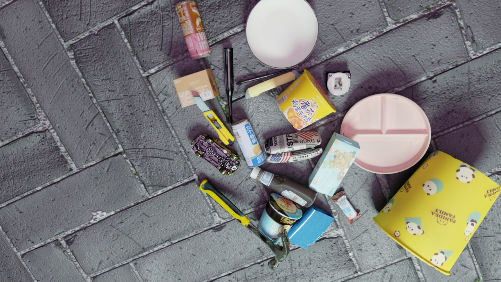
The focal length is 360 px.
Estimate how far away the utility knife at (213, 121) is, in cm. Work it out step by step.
Edge pixels: (194, 96), (231, 144)
Physical size across the line of sight: about 16.6 cm
Apparent size = sqrt((231 - 194)^2 + (144 - 96)^2) = 61 px
Distance from the camera = focal length * physical size / apparent size = 360 * 16.6 / 61 = 98.0 cm
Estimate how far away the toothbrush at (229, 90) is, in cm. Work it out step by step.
Edge pixels: (228, 47), (229, 124)
Physical size across the line of sight: about 21.4 cm
Apparent size = sqrt((229 - 228)^2 + (124 - 47)^2) = 77 px
Distance from the camera = focal length * physical size / apparent size = 360 * 21.4 / 77 = 100.1 cm
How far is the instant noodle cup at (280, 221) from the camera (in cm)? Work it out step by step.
Edge pixels: (291, 200), (264, 235)
Physical size across the line of sight: about 12.9 cm
Apparent size = sqrt((291 - 264)^2 + (235 - 200)^2) = 44 px
Distance from the camera = focal length * physical size / apparent size = 360 * 12.9 / 44 = 105.5 cm
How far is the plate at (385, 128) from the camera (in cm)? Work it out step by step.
Edge pixels: (340, 133), (431, 133)
Physical size across the line of sight: about 25.0 cm
Apparent size = 431 - 340 = 91 px
Distance from the camera = focal length * physical size / apparent size = 360 * 25.0 / 91 = 98.9 cm
